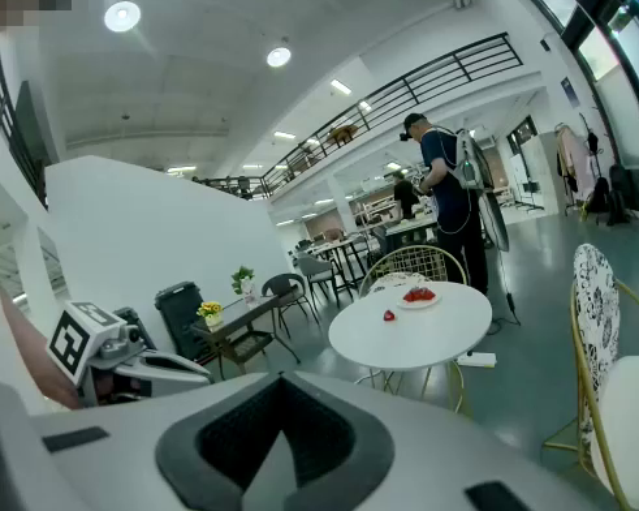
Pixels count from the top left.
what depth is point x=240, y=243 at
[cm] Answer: Its depth is about 362 centimetres.
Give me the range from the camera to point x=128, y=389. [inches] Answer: The depth is 4 inches.
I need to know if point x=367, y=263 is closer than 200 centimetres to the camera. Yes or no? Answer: No.
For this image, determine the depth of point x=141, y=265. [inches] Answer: Approximately 81 inches.
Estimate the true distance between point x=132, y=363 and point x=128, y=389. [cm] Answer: Close to 3 centimetres.
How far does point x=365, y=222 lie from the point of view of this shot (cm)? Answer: Approximately 499 centimetres.
